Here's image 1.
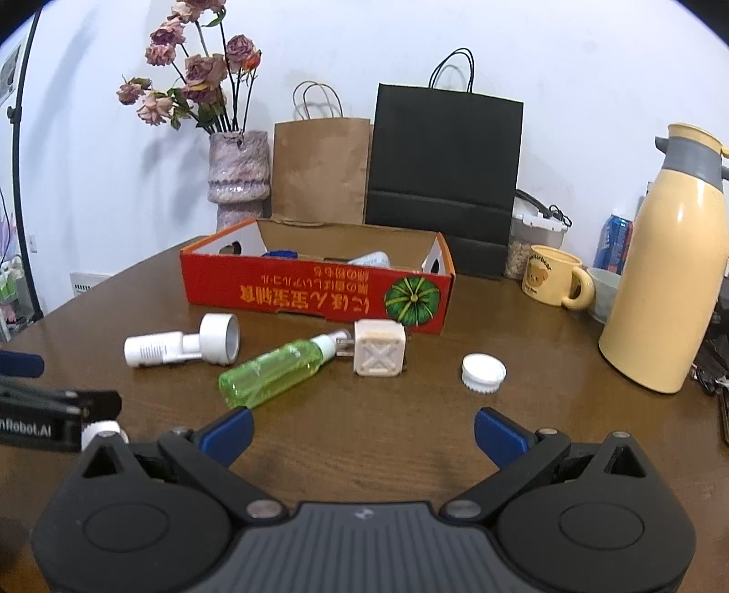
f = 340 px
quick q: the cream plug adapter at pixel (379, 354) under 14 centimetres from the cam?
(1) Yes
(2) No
2
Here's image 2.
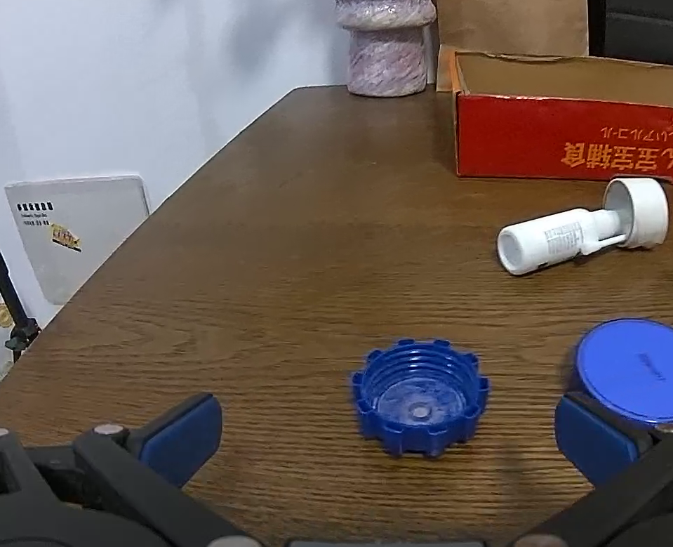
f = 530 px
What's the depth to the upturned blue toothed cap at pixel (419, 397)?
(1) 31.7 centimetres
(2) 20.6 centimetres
2
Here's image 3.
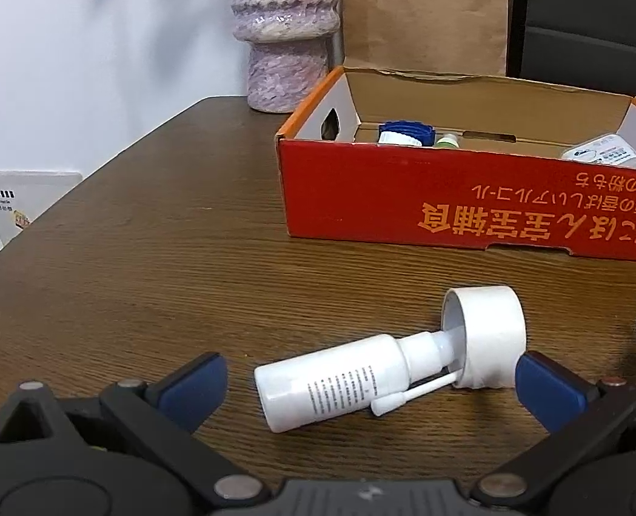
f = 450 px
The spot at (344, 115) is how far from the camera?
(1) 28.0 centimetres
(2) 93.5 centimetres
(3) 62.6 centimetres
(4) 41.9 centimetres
4
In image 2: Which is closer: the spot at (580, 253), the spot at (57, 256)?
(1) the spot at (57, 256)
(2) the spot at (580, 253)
2
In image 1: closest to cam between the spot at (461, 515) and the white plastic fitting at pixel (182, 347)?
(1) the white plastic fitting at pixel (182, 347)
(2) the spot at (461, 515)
2
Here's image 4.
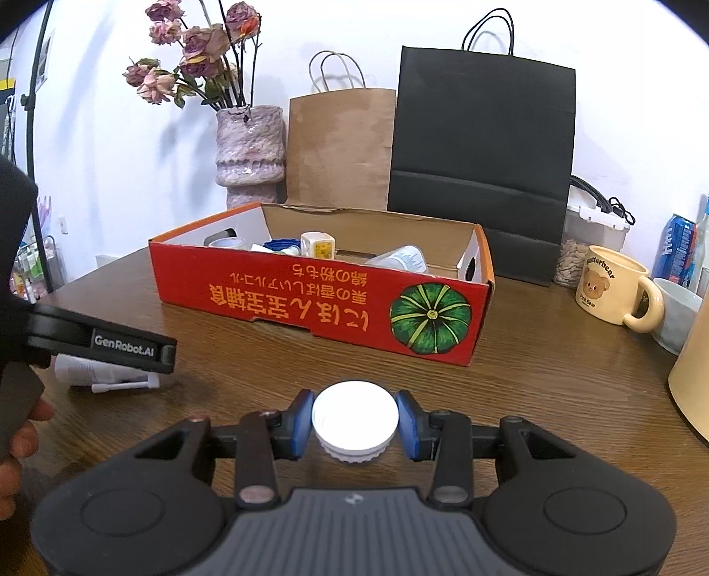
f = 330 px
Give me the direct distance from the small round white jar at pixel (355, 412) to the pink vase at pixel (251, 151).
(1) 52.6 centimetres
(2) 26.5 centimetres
1
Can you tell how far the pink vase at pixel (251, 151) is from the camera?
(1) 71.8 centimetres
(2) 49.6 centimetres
2
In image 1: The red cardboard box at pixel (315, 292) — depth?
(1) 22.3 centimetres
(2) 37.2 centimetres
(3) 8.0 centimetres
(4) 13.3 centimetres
2
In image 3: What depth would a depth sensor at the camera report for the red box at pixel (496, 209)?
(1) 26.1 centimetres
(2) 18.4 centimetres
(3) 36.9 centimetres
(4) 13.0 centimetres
1
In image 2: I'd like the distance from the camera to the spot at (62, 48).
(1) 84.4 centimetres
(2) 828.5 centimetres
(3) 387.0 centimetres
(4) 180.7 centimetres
1
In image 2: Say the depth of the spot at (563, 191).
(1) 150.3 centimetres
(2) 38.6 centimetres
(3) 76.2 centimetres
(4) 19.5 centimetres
2
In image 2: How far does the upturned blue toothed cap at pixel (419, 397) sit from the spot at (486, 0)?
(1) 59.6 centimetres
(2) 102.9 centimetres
1
